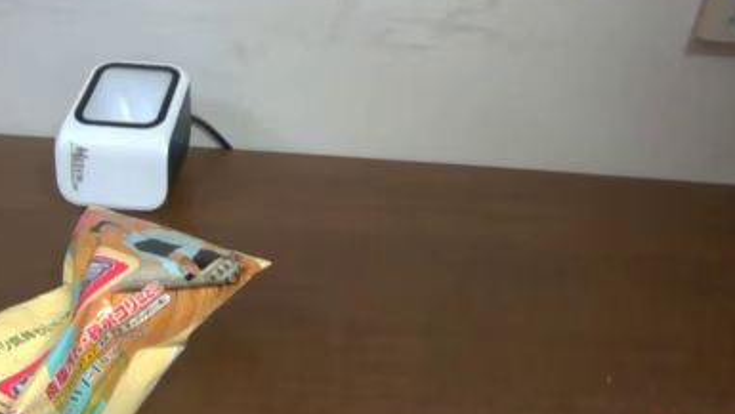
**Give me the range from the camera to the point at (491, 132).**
0.634 meters

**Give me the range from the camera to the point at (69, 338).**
0.280 meters

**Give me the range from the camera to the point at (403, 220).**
0.527 meters

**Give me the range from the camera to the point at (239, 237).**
0.474 meters

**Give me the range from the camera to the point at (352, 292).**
0.423 meters

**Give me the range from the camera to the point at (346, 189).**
0.566 meters

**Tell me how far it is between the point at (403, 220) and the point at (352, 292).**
0.121 meters

